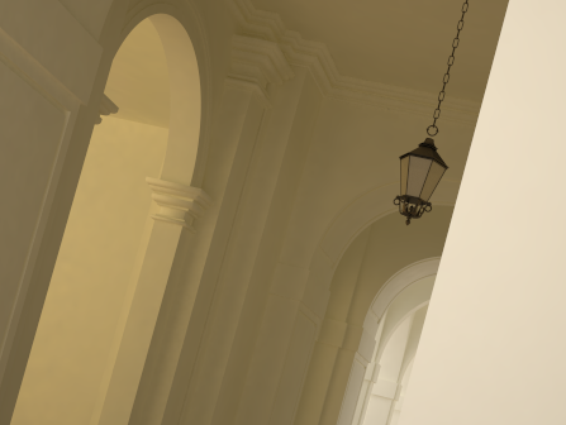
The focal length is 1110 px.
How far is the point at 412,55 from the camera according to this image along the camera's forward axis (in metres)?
13.8

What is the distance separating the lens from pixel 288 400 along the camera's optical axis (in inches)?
599

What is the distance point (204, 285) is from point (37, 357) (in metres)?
7.91

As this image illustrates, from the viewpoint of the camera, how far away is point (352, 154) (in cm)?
1510

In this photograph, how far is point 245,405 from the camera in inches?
571

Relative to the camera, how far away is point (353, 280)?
19.2 meters

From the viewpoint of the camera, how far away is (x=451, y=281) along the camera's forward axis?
1163mm

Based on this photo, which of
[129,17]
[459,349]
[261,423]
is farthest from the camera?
[261,423]

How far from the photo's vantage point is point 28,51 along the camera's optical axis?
7.25 m

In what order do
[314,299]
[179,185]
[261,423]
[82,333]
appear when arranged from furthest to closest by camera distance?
[82,333], [314,299], [261,423], [179,185]

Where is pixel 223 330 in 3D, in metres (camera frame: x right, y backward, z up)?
(-0.74, -13.82, -1.46)

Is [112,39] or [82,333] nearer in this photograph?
[112,39]

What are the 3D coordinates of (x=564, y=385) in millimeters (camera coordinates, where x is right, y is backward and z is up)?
(287, -1107, -174)

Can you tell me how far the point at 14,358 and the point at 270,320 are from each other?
5.78 m

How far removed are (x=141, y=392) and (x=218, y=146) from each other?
3.09m

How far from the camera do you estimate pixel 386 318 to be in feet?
79.7

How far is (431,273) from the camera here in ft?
66.3

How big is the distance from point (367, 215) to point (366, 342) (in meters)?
4.26

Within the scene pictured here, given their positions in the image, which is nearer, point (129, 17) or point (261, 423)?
point (129, 17)

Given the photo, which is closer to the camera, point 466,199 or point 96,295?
point 466,199

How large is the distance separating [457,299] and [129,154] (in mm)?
19980

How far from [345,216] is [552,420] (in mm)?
14194

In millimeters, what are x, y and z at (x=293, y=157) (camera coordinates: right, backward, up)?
(138, -14639, 688)
